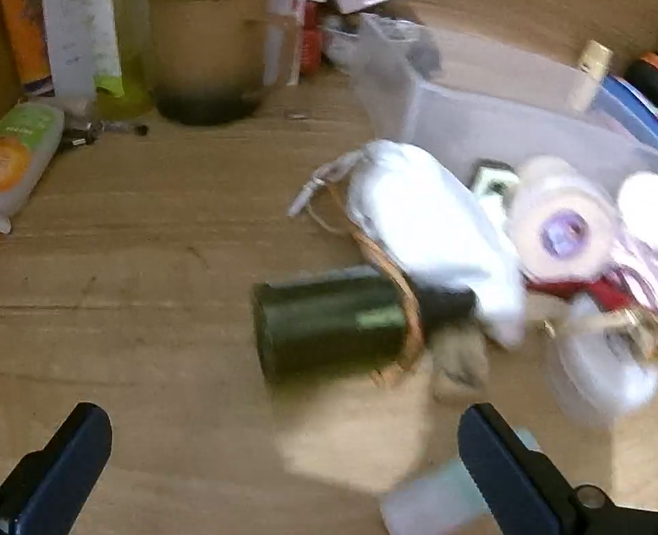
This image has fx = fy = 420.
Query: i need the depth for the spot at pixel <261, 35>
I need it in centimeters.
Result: I'd say 26.0 centimeters.
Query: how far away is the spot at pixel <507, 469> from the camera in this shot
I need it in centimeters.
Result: It's roughly 7.9 centimeters from the lens.
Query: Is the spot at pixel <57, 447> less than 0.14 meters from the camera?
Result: Yes.
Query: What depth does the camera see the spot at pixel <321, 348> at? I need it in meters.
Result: I'd say 0.145 meters.
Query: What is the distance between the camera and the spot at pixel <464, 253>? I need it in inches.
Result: The camera is 6.9 inches from the spot at pixel <464, 253>.
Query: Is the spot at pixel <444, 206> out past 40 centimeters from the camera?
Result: No.
